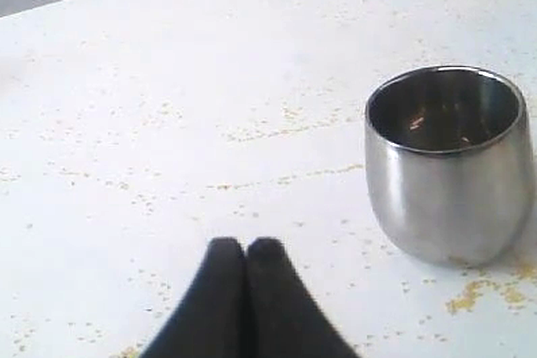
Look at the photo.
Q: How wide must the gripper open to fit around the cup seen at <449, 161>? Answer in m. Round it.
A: 0.07 m
